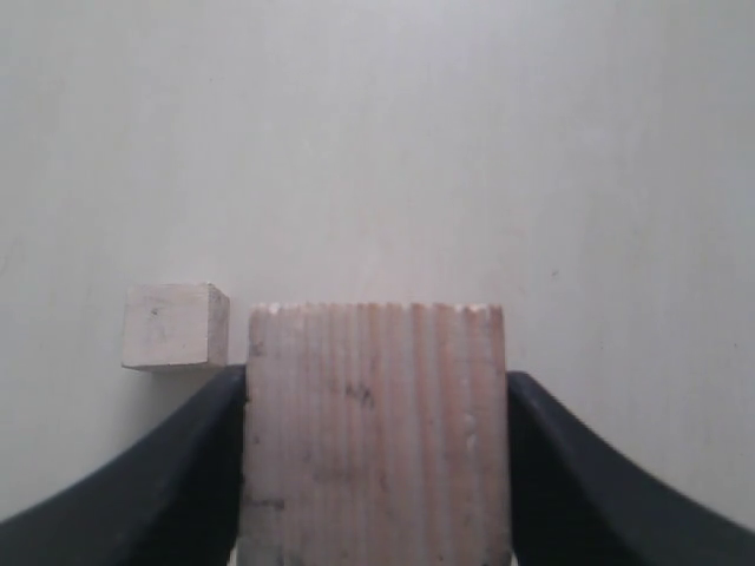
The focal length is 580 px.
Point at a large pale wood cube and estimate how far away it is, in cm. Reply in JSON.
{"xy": [409, 436], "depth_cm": 8.8}
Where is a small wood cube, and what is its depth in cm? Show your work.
Location: (177, 323)
Endpoints: (124, 327), (227, 327)
Size in pixels = 227 − 124 = 103 px
Real size ≈ 4.9 cm
Depth = focal length × real size ÷ size in pixels = 580 × 4.9 ÷ 103 = 27.6 cm
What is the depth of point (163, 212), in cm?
33.4
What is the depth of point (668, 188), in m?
0.333
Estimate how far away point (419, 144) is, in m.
0.343
